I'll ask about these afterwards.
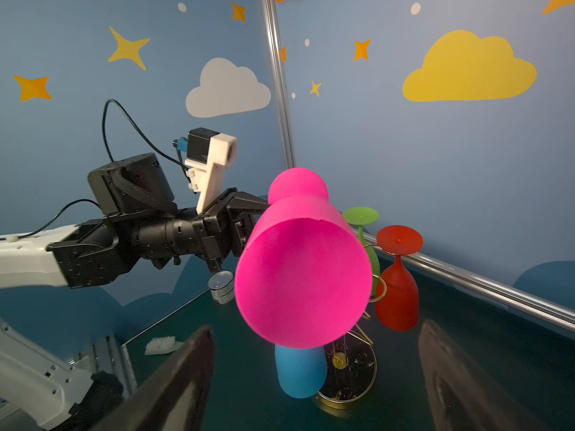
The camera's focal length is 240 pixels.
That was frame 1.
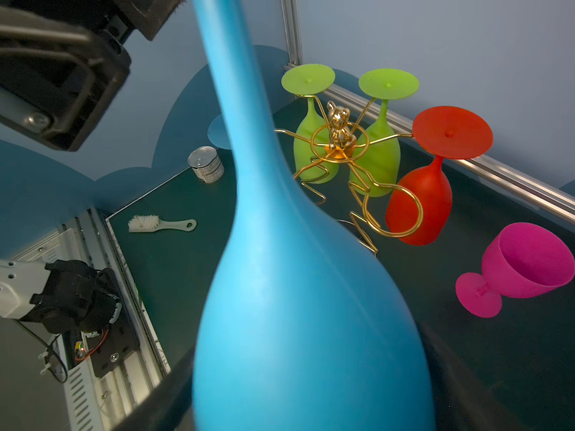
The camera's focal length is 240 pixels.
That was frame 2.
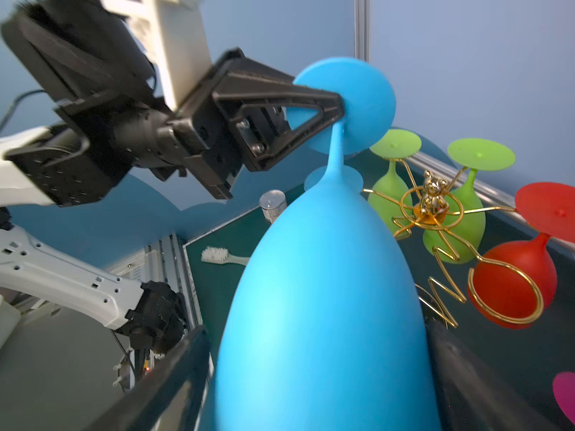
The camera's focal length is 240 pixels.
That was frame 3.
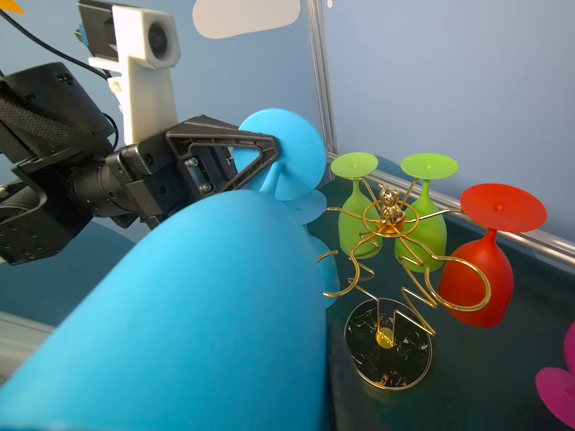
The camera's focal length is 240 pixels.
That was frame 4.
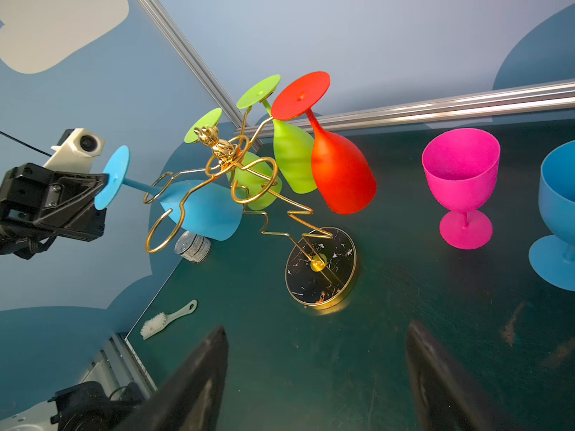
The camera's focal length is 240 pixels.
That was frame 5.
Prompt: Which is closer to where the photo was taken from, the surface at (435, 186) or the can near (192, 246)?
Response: surface at (435, 186)

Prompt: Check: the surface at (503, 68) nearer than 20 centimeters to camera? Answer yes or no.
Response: No

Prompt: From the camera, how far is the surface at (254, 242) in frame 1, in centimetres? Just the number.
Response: 15.1

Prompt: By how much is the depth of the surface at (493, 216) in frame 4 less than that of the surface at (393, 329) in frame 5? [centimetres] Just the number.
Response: 12.8

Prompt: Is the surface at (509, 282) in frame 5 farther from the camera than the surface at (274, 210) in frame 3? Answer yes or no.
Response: No

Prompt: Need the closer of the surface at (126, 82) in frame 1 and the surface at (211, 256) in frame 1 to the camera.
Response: surface at (211, 256) in frame 1

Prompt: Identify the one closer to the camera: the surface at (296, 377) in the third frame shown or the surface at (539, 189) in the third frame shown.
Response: surface at (296, 377) in the third frame shown

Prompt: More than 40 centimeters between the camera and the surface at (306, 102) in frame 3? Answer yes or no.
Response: No

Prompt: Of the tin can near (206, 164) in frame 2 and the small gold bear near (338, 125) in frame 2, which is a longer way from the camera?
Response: tin can

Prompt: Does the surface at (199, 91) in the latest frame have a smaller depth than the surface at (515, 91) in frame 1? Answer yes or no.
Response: No

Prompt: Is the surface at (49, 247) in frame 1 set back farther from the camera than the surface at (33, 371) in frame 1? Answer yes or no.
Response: No

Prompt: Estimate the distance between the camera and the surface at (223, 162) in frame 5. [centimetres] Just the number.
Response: 30.8

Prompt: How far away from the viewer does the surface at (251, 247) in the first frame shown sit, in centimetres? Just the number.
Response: 15.2

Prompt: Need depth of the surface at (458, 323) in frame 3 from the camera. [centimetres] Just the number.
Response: 44.2

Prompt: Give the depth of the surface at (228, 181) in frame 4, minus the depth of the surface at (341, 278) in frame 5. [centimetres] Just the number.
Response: -23.2

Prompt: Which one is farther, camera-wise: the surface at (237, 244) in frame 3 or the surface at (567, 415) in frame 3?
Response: surface at (237, 244) in frame 3

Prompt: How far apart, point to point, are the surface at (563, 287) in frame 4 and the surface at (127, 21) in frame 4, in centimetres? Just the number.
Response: 75.2

